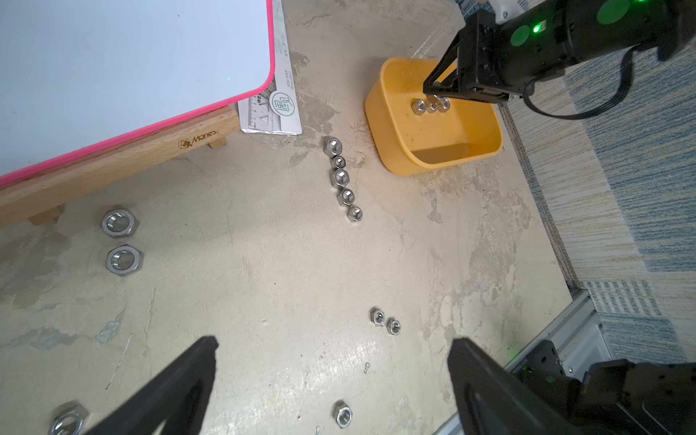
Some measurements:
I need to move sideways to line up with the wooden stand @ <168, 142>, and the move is 5.7 inches left.
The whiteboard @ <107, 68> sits 8.8 inches from the gripper's fingertips.
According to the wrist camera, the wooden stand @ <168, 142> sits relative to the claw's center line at 1.7 inches up.
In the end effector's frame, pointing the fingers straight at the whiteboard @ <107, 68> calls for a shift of 6.2 inches left and 3.7 inches up.
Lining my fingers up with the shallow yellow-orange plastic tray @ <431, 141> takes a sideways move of 6.5 inches right.
